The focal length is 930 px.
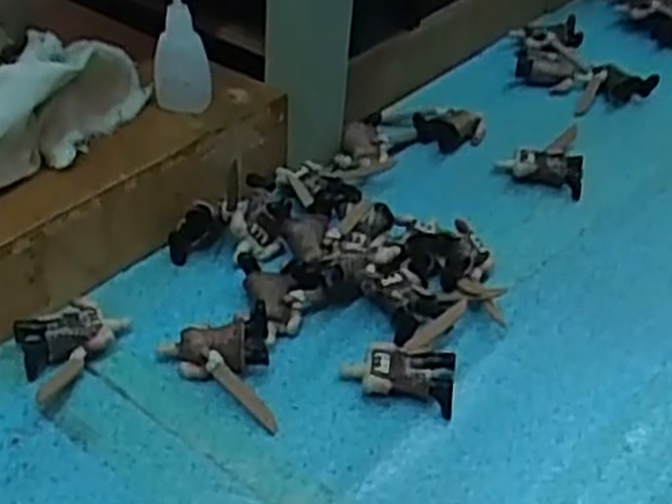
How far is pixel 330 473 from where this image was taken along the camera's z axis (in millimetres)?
445

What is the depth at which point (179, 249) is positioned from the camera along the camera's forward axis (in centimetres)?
56.3

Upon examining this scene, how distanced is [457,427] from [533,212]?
0.704 feet

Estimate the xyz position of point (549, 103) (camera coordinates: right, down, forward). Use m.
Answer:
(0.171, -0.119, 0.761)

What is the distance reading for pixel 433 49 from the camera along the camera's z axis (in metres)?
0.77

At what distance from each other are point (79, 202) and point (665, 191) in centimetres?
40.8

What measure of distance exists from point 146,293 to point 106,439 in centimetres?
11.2

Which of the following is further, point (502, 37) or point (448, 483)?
point (502, 37)

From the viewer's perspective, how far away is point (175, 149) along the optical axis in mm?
565

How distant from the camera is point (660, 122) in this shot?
0.76 meters

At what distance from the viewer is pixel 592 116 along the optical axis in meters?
0.75

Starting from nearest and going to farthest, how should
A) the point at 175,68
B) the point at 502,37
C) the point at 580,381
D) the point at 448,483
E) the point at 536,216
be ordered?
the point at 448,483
the point at 580,381
the point at 175,68
the point at 536,216
the point at 502,37

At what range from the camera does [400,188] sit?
24.74 inches

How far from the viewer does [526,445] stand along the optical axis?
1.549ft

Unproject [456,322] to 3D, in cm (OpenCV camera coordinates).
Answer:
(6.8, 4.0, 53.2)

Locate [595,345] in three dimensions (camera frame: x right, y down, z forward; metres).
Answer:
(0.148, 0.054, 0.538)

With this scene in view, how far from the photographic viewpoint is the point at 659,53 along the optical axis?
85.4 centimetres

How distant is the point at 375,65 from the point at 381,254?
0.24m

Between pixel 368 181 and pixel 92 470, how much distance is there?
28.4cm

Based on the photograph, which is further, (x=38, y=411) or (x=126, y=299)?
(x=126, y=299)

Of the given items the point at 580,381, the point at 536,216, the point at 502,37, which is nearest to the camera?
the point at 580,381

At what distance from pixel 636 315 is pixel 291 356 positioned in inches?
8.30

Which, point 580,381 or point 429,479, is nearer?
point 429,479
